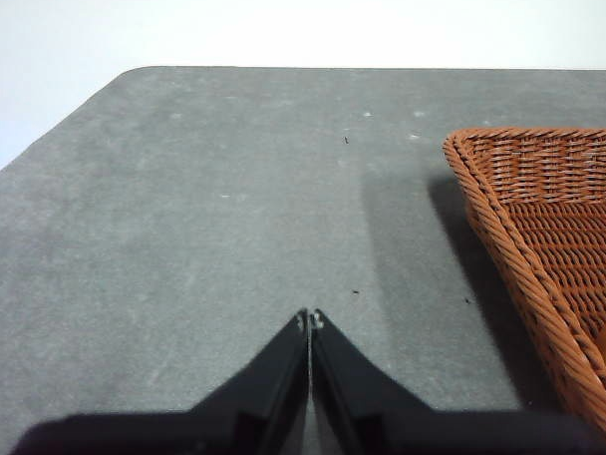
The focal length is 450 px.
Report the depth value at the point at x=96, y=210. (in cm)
38.4 cm
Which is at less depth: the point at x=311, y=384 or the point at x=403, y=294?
the point at x=311, y=384
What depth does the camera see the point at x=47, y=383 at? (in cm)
24.4 cm
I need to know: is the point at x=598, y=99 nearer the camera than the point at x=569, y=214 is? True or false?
false
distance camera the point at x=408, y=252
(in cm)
33.6 cm
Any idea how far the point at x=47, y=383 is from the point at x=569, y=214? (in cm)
37.9 cm
